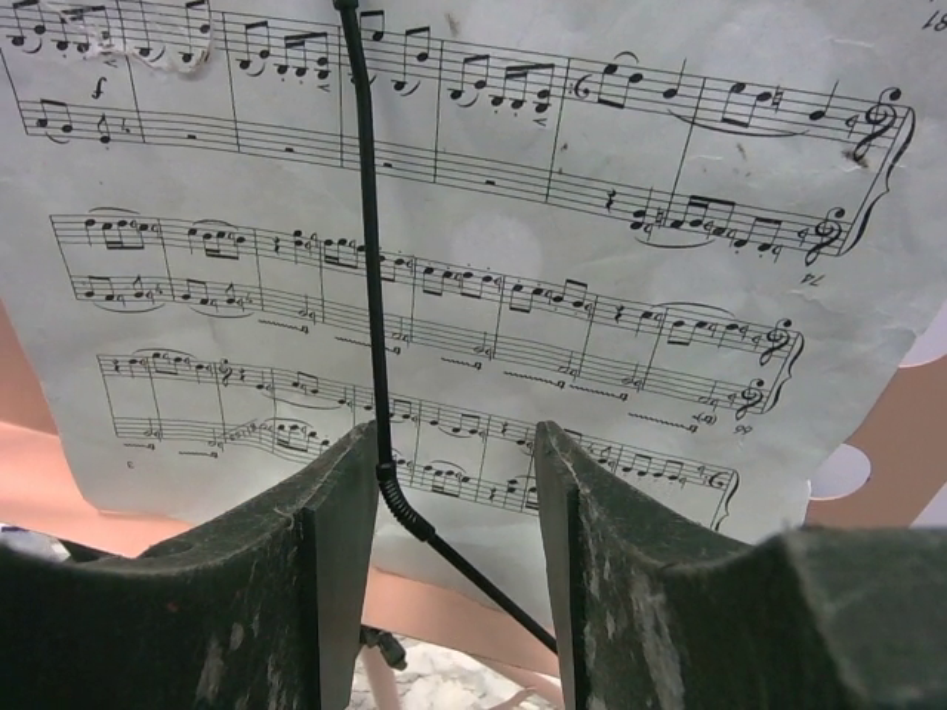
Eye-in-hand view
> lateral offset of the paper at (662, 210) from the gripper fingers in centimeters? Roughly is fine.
Roughly 4 centimetres to the right for the paper.
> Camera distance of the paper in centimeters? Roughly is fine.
Around 11 centimetres.
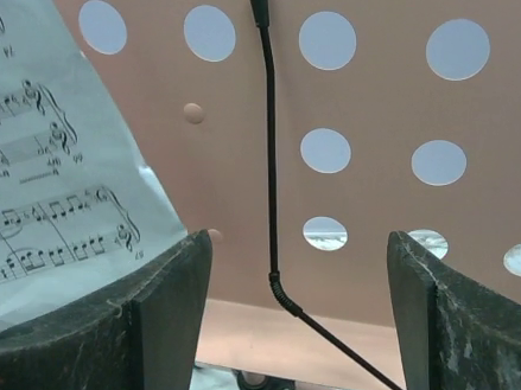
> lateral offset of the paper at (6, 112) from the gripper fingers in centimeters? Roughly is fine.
Roughly 9 centimetres to the left for the paper.
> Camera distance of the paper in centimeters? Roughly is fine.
Around 15 centimetres.
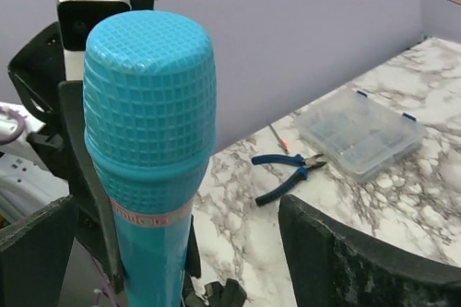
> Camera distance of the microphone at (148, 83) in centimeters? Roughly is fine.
Around 10 centimetres.
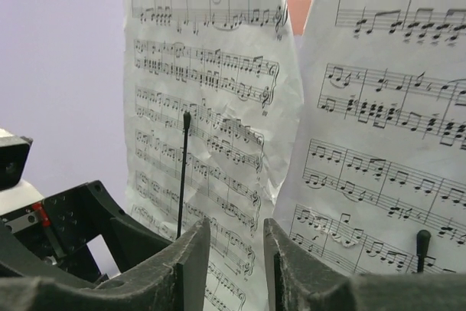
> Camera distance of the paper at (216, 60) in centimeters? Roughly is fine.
Around 20 centimetres.
